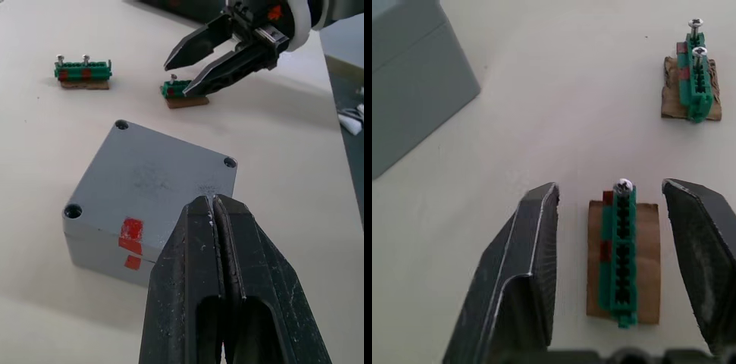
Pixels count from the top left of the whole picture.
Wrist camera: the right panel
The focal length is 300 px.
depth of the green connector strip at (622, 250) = 10 centimeters
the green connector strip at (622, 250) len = 5 centimeters
